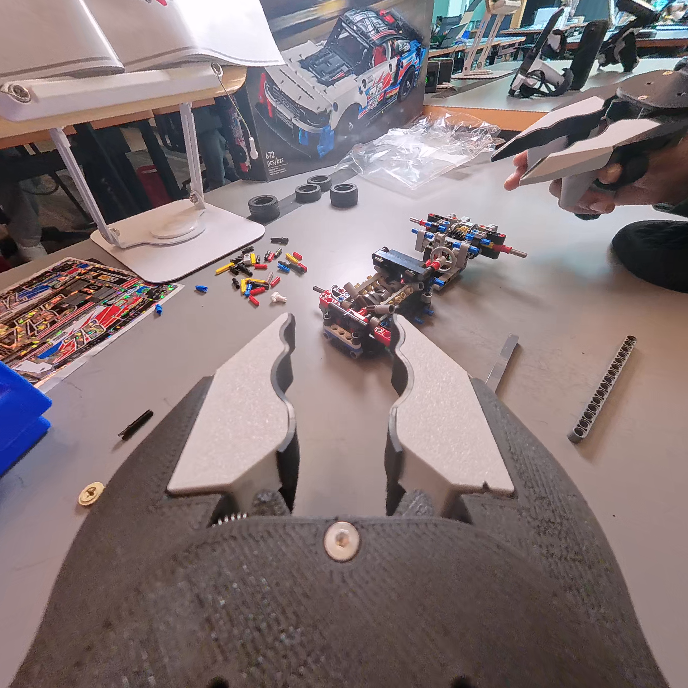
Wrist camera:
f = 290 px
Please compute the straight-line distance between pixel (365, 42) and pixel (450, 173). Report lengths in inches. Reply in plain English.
The Euclidean distance from pixel (365, 42) to pixel (450, 173) measures 10.3 inches.

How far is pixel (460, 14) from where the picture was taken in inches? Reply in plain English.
Along the camera's viewing axis, pixel (460, 14) is 140.3 inches out.

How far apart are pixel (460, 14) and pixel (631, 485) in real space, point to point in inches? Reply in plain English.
The 3D distance between pixel (460, 14) and pixel (631, 485) comes to 216.9 inches.

